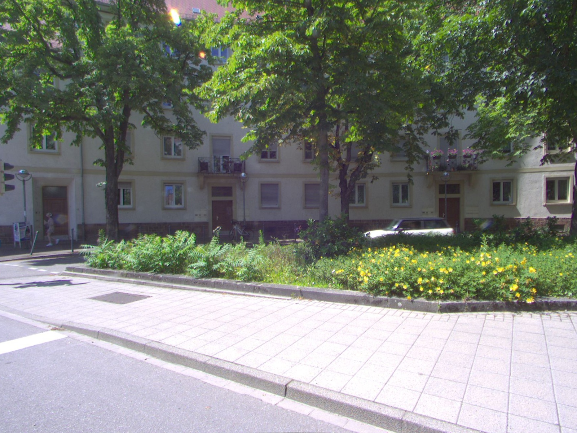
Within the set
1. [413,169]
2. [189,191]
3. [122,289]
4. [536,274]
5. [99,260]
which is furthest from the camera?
[189,191]

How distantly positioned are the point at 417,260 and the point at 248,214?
1876 centimetres

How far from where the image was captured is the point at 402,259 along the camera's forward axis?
555cm

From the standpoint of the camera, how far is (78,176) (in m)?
20.6

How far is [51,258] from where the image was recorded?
14.5 metres

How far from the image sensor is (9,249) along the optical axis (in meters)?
17.0

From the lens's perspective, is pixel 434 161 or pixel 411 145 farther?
pixel 434 161

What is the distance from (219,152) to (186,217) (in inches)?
180

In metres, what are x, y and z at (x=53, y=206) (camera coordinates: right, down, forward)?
(-13.60, -0.55, 20.68)

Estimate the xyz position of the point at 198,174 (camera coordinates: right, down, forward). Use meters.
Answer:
(-5.58, -2.54, 22.16)

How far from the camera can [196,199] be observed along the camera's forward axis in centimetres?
2301

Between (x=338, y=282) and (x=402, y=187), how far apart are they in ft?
66.5

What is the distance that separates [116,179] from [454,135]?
51.8ft

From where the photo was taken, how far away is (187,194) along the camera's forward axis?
22852 millimetres

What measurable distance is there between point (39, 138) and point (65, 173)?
4.43 metres

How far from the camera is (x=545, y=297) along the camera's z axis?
4.95 meters

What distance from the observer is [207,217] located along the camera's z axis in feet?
76.1

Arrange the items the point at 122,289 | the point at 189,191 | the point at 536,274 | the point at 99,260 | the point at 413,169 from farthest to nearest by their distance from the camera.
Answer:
the point at 189,191
the point at 413,169
the point at 99,260
the point at 122,289
the point at 536,274

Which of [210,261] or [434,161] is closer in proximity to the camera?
[210,261]

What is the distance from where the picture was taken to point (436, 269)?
510cm

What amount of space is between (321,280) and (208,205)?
1792 centimetres

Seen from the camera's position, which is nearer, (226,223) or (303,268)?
(303,268)

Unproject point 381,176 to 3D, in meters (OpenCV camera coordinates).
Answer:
(6.35, -2.64, 24.23)
